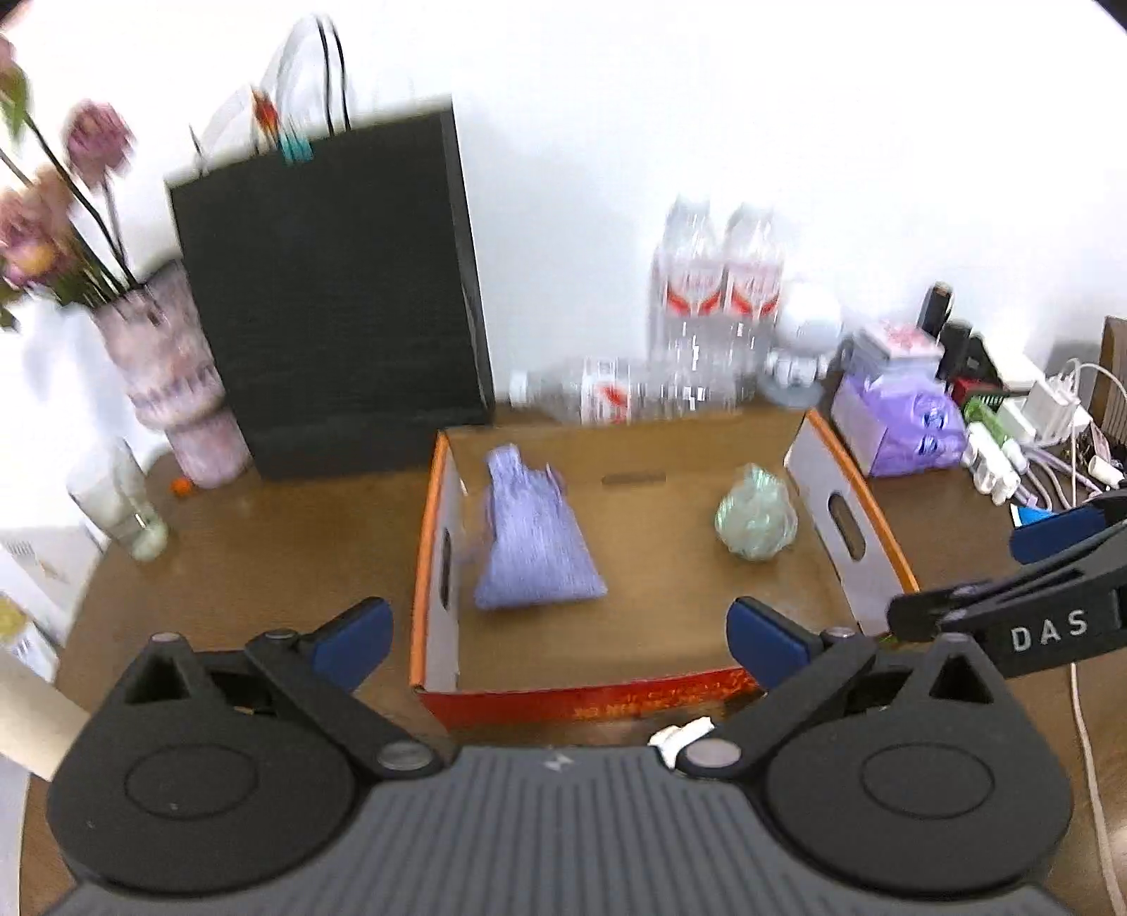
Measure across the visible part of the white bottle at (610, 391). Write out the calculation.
Physical span ~ 22.0 cm
Edges: (510, 391), (735, 391)
Apparent span = 735 - 510 = 225 px
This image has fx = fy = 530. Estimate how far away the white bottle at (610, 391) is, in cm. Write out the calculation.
Depth = focal length * physical span / apparent span = 530 * 22.0 / 225 = 51.8 cm
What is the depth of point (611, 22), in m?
0.328
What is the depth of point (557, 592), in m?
0.361
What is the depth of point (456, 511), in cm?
41.7
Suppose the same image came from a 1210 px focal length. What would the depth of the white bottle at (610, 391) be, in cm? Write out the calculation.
Depth = focal length * physical span / apparent span = 1210 * 22.0 / 225 = 118.3 cm
